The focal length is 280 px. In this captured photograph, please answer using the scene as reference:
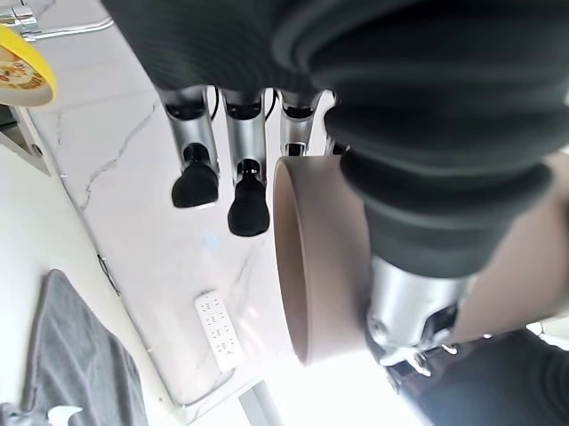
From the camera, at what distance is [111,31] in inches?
26.73

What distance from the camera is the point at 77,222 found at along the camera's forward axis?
23.44 inches

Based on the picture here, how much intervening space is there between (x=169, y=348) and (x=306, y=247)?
723mm

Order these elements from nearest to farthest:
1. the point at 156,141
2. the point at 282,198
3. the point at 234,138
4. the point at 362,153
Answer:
the point at 362,153 < the point at 234,138 < the point at 282,198 < the point at 156,141

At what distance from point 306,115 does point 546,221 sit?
100 millimetres

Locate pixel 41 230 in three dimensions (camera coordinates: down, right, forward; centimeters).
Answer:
(0.4, -34.9, 38.3)

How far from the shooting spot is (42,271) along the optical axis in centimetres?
33.0

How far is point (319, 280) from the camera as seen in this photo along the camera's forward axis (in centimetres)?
9.3

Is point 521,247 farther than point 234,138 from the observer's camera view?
No

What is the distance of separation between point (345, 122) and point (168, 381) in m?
0.80

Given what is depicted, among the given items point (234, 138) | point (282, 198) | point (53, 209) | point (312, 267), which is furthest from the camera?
point (53, 209)

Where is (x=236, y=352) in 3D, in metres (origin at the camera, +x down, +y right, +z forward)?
(0.331, -0.143, 0.725)

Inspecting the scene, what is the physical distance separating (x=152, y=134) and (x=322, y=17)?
0.77 metres

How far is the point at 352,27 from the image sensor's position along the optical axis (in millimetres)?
48

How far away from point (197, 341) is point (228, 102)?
72.3 cm

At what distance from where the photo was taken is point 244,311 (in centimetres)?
76.5

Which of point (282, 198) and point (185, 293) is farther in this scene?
point (185, 293)

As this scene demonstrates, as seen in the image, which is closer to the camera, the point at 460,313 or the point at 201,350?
the point at 460,313

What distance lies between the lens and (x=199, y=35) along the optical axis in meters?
0.06

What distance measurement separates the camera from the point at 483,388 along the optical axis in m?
0.16

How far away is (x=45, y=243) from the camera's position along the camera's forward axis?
14.93 inches

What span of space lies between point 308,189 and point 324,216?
1.2 centimetres

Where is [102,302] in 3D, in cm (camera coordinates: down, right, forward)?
(13.8, -34.8, 50.9)
